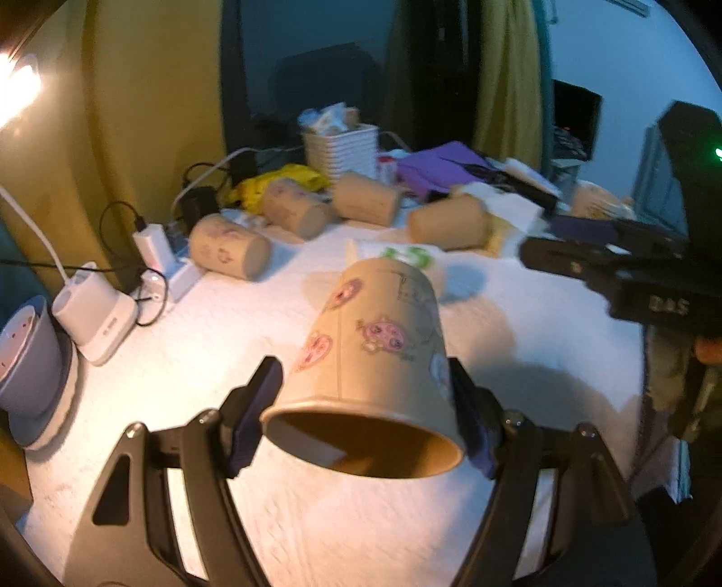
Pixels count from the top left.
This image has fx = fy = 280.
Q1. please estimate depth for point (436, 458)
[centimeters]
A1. 8.7 centimeters.

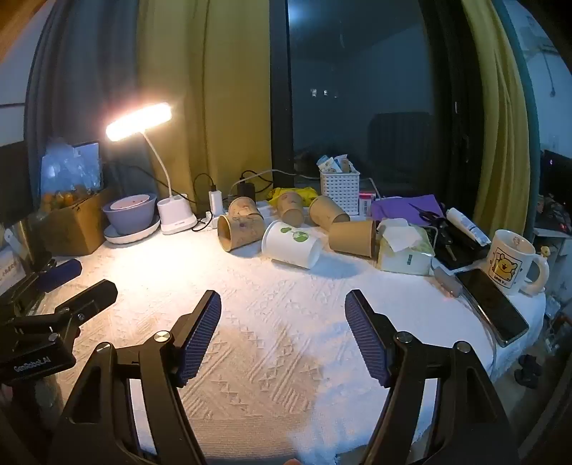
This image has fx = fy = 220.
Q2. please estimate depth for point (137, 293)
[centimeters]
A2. 30.0 centimeters.

